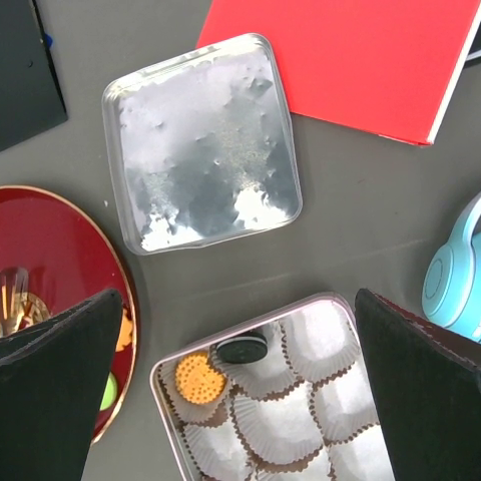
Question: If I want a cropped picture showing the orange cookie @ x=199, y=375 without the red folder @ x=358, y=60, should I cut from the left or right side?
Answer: Right

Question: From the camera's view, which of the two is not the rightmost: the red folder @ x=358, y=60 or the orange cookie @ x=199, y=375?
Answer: The orange cookie

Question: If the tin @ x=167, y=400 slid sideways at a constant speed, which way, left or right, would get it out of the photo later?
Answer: Right

